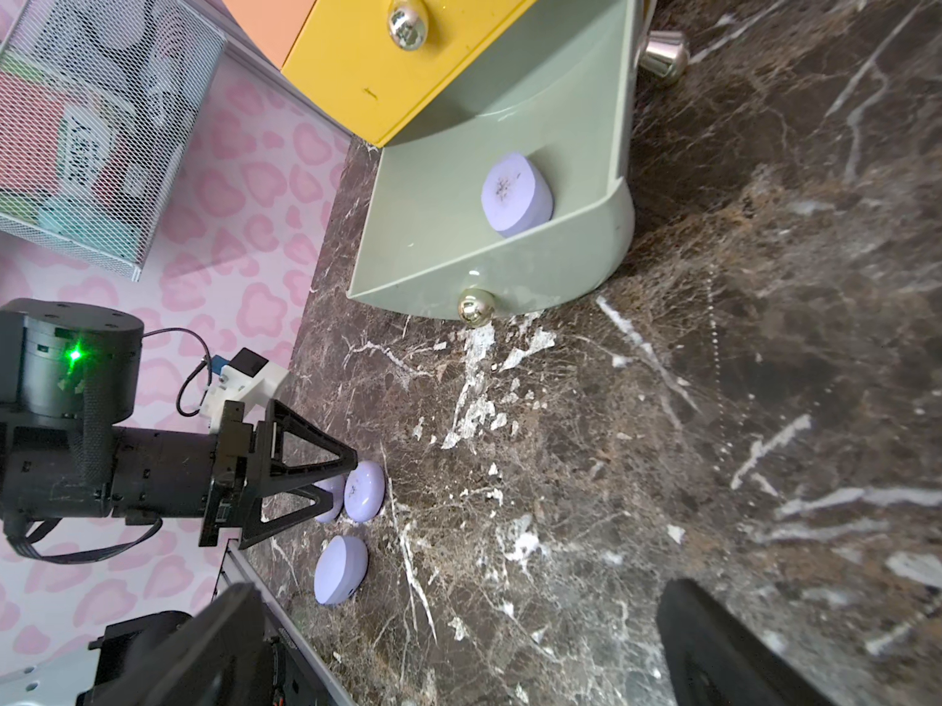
fingertips—the metal knob seen at (403, 29) distance? I need it in inches. -> ~9.9 in
